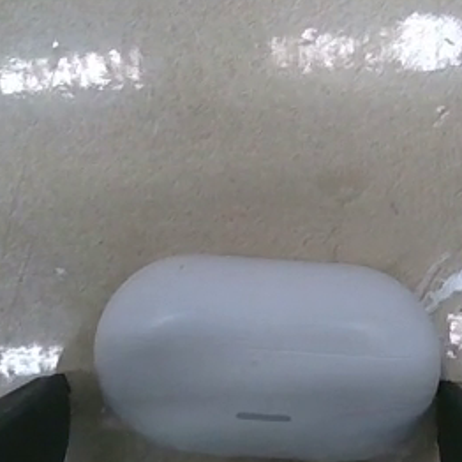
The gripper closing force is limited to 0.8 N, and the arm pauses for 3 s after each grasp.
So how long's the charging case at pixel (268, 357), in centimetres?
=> 6.7 cm
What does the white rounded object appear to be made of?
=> Smooth plastic, it appears.
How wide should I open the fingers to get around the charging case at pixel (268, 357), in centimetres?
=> 3.8 cm
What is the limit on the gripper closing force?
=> 0.8 N
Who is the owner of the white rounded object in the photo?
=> The photo does not show who owns it, so I cannot tell.
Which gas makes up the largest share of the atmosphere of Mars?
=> Carbon dioxide
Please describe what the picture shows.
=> A white, rounded, oblong case lies on a glossy beige surface with bright reflections, while dark gripper fingers are visible at the lower left and right edges.
